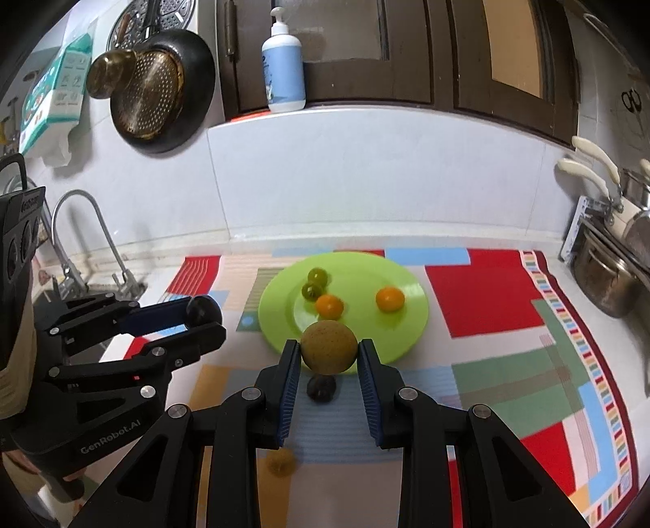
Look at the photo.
<question>distance from camera to the round green plate near (406, 325) in metres? Leave out the unit.</question>
<answer>0.287</answer>
<question>What's the distance to the big table near (359, 491) from the camera position in metres? Leave out the unit.</question>
<answer>0.156</answer>
<question>Does the gap between the lens and the small yellow-brown fruit near (280, 463) exceed 0.1 m?</question>
<answer>Yep</answer>
<question>Looking at this photo, would you say the yellow-brown round fruit near (328, 346) is nearer to the camera than the spot at (135, 160)?</question>
<answer>Yep</answer>
<question>What is the Euclidean distance between the big table near (359, 491) and the small yellow-brown fruit near (280, 463) in metres? Leave out the unit.</question>
<answer>0.072</answer>
